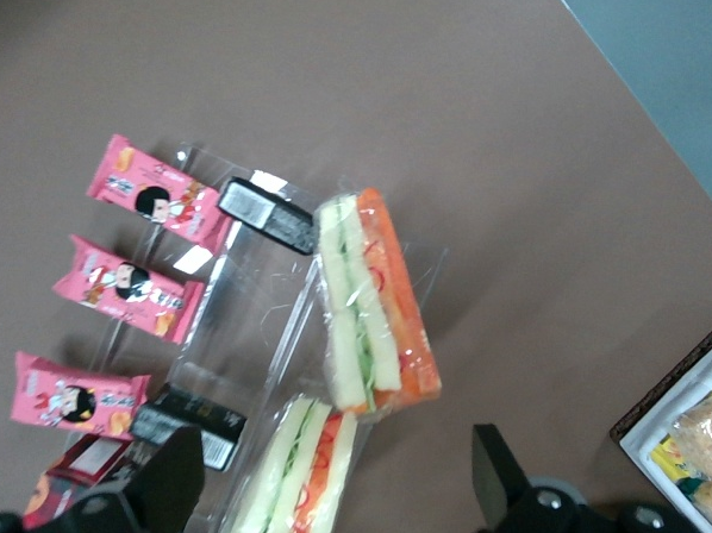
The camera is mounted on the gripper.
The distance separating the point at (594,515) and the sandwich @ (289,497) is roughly 8.5 inches.
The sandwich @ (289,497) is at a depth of 10.8 inches.
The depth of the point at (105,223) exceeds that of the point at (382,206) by 6.3 inches.
